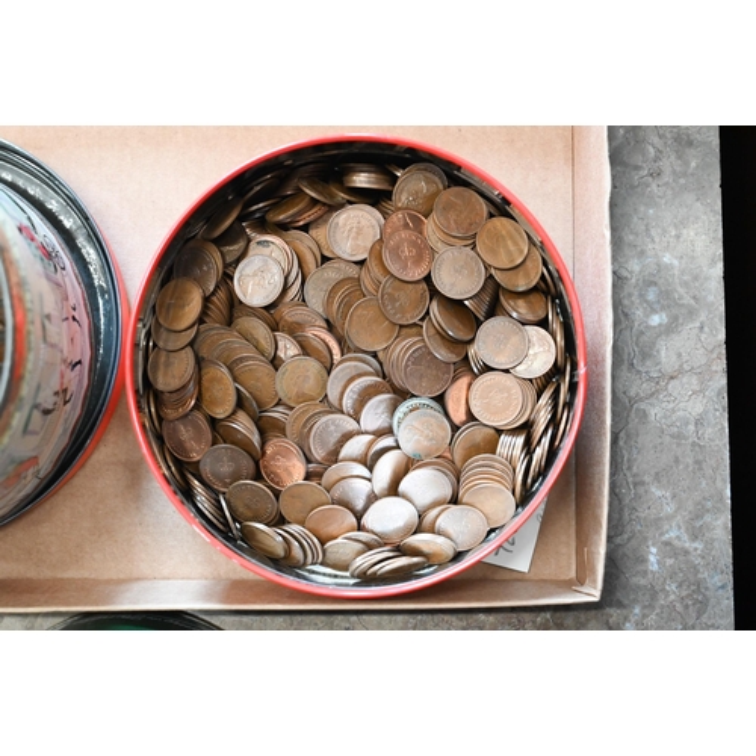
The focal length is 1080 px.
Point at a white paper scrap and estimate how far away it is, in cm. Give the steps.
Location: (519, 545)
Edge pixels: (502, 566), (545, 499)
Size in pixels = √((545 − 502)² + (566 − 499)²) = 80 px
Physical size ≈ 2.8 cm
Depth = focal length × physical size / size in pixels = 1080 × 2.8 / 80 = 37.8 cm
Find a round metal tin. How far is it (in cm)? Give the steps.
Location: (353, 153)
Edge pixels: (343, 597), (357, 135)
Size in pixels = √((357 − 343)² + (597 − 135)²) = 462 px
Physical size ≈ 14.8 cm
Depth = focal length × physical size / size in pixels = 1080 × 14.8 / 462 = 34.6 cm
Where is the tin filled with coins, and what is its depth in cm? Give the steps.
Location: (359, 366)
Edge pixels: (313, 593), (404, 139)
Size in pixels = √((404 − 313)² + (593 − 139)²) = 463 px
Physical size ≈ 15.7 cm
Depth = focal length × physical size / size in pixels = 1080 × 15.7 / 463 = 36.6 cm
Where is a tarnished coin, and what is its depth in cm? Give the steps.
Location: (216, 389)
Edge pixels: (210, 360), (223, 416)
Size in pixels = √((223 − 210)² + (416 − 360)²) = 57 px
Physical size ≈ 1.9 cm
Depth = focal length × physical size / size in pixels = 1080 × 1.9 / 57 = 36.0 cm
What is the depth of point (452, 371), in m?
0.38
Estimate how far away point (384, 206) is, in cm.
37.3
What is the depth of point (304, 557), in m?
0.36
